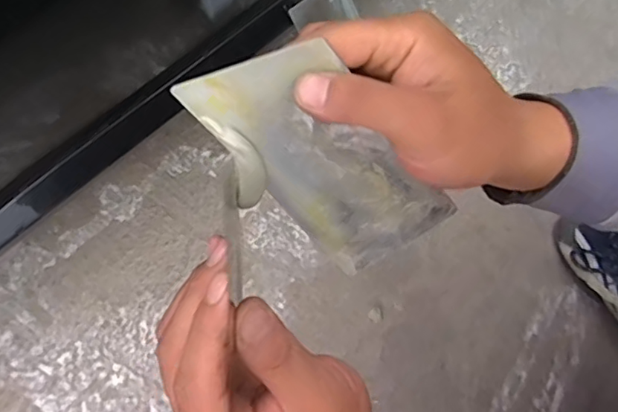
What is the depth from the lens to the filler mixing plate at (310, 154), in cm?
28.3
